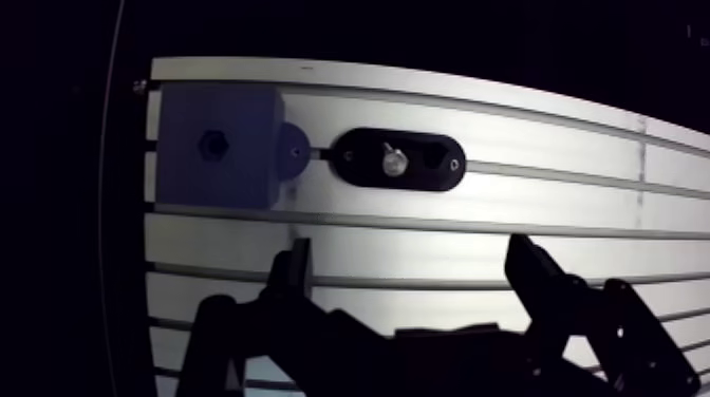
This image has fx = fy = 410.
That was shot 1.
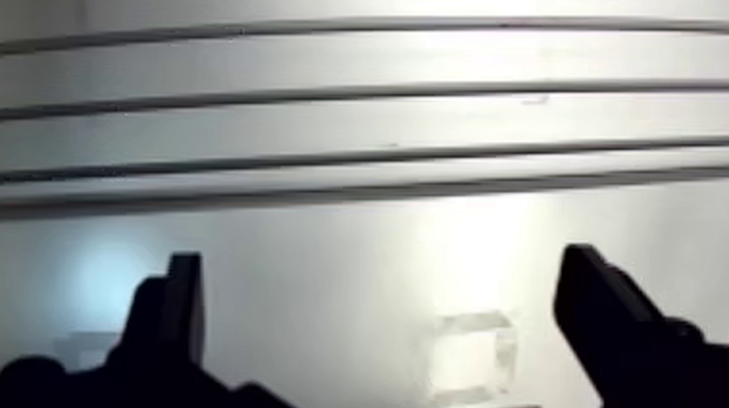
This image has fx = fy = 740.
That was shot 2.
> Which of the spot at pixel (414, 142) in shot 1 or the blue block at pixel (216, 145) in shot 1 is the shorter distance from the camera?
The blue block at pixel (216, 145) in shot 1
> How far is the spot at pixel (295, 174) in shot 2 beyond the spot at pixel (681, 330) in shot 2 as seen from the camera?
~0.419 meters
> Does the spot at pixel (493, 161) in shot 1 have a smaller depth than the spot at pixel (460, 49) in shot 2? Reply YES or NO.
YES
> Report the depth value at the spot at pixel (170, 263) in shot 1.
~0.312 meters
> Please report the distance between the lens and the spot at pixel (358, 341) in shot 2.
~0.613 meters
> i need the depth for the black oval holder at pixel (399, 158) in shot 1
~0.263 meters
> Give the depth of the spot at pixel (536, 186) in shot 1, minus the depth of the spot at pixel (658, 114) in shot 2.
-0.259 meters
